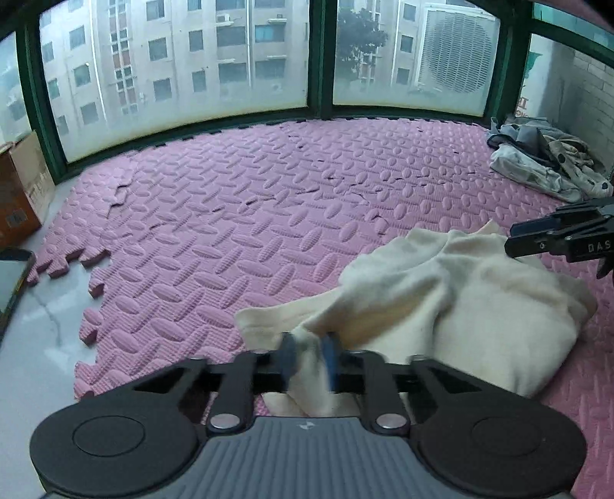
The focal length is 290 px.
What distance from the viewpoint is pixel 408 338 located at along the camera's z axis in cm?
16.7

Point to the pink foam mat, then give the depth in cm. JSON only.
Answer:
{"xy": [269, 214], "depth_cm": 29.4}

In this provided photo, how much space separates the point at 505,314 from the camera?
17.2 cm

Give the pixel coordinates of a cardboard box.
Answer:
(19, 184)

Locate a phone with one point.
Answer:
(11, 280)

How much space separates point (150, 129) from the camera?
18.84 inches

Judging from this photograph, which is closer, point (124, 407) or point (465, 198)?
point (124, 407)

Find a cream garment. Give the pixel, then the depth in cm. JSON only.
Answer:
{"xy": [452, 307], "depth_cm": 18.5}

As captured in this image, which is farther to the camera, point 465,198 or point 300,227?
point 465,198

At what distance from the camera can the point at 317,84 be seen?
1.677ft

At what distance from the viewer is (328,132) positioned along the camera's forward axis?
47.8 cm

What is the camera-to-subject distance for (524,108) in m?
0.76

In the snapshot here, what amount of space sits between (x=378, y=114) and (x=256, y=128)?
0.31 metres

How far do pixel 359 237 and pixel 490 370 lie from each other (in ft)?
0.56

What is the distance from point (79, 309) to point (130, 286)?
0.07 meters

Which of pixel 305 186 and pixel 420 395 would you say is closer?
pixel 420 395

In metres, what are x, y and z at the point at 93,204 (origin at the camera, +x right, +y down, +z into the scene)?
(-0.314, -0.096, 0.319)

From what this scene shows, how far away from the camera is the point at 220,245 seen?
26.0cm

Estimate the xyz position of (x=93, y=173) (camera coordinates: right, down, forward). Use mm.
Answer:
(-399, -180, 396)

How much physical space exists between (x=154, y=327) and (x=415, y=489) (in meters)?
0.21

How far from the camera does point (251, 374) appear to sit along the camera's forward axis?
85 mm
